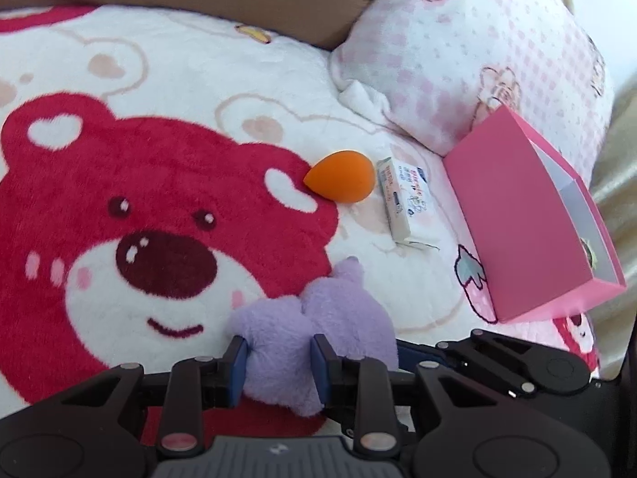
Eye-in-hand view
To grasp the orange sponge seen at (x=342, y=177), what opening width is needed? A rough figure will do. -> around 5 centimetres
